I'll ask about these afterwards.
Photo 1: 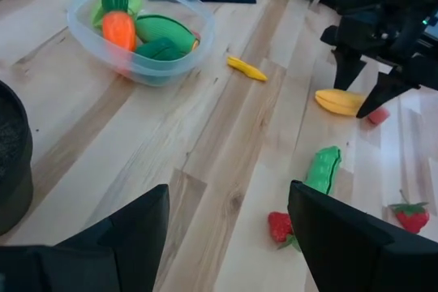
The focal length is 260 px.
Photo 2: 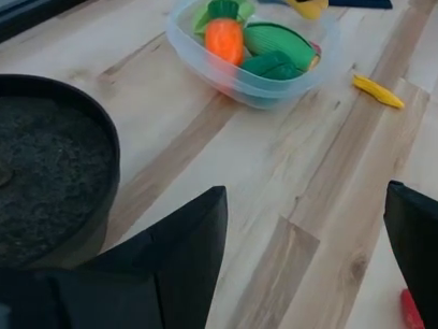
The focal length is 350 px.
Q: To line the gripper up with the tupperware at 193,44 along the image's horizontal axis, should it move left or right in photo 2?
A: Left.
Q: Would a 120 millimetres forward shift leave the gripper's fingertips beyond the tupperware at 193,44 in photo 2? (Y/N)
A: N.
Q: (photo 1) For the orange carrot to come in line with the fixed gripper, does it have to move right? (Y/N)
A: Y.
